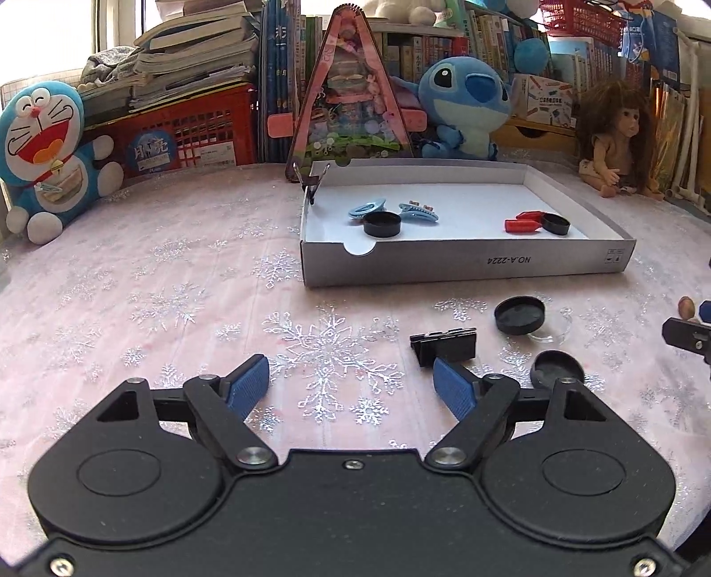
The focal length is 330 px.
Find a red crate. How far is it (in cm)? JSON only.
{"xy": [186, 138], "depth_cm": 46.1}
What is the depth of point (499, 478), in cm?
5.0
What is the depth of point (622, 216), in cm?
36.3
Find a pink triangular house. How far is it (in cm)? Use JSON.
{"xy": [351, 97], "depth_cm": 39.9}
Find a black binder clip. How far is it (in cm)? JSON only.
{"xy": [444, 344], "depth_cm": 16.6}
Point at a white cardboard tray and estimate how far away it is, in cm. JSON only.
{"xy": [466, 265], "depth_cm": 22.3}
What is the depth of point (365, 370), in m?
0.169
